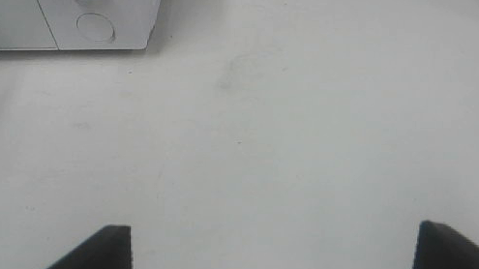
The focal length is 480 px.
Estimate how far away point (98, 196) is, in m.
0.418
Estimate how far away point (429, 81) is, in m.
0.513
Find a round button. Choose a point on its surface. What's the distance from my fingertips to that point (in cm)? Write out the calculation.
Where the fingertips would meet: at (273, 258), depth ≈ 12.0 cm
Round button: at (95, 26), depth ≈ 49.3 cm
Ahead = object depth − fingertip depth = 49.3 − 12.0 = 37.3 cm
Right of the fingertips ≈ -18.0 cm
Down from the fingertips ≈ -14.0 cm
Total distance = √(ahead² + right² + down²) = √(37.3² + (-18.0)² + (-14.0)²) = 43.7 cm
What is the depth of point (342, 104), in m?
0.490
